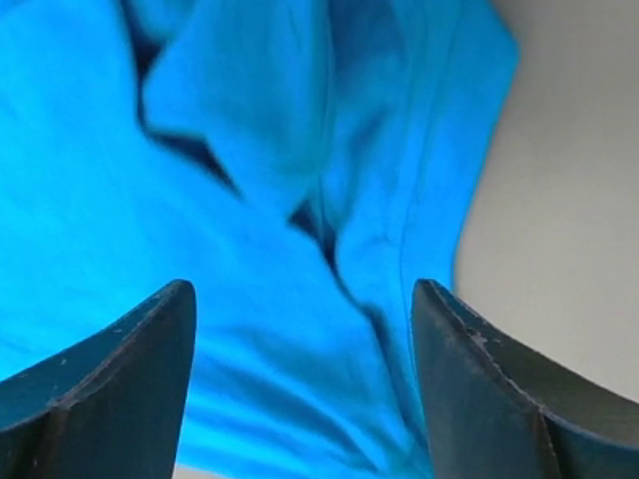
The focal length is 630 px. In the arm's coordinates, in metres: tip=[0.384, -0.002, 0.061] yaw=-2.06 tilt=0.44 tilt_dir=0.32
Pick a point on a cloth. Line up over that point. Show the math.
Cloth: at (238, 94)
Spot straight below the gripper: (354, 194)
Error right in the image ≈ -0.032 m
Error up in the image ≈ 0.030 m
Image right, in the arm's axes = (cos(yaw), sin(yaw)) = (cos(-2.06), sin(-2.06)) = (-0.470, -0.883)
Image up, in the arm's axes = (-sin(yaw), cos(yaw)) = (0.883, -0.470)
Move = error right * image right + error up * image up = -0.032 * (-0.470, -0.883) + 0.030 * (0.883, -0.470) = (0.042, 0.014) m
New position = tip + move = (0.384, -0.002) + (0.042, 0.014) = (0.426, 0.012) m
Length of the move = sqrt(0.042^2 + 0.014^2) = 0.044 m
Lined up already (within 0.02 m)? 0.044 >= 0.02, so no
